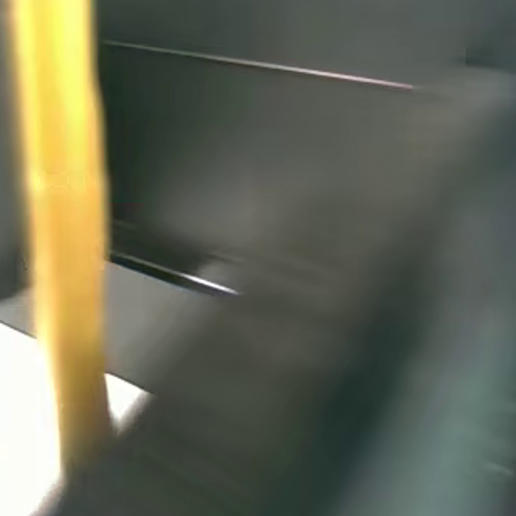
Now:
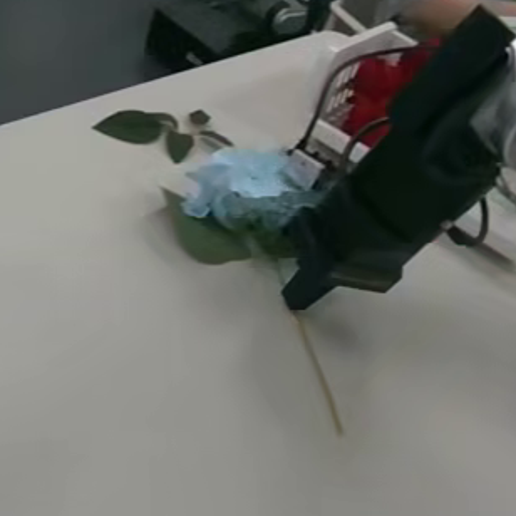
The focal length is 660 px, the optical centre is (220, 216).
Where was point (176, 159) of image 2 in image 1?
out of view
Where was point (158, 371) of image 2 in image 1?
out of view
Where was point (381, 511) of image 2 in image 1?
out of view
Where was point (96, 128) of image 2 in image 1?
out of view
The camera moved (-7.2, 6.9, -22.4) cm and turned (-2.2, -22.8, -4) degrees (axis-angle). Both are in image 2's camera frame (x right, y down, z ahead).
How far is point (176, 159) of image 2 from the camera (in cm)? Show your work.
Same point in image 1: out of view, so can't triangulate
Estimated depth ≈ 71.7 cm
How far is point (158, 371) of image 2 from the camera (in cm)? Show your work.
Same point in image 1: out of view, so can't triangulate
Estimated depth ≈ 48.8 cm
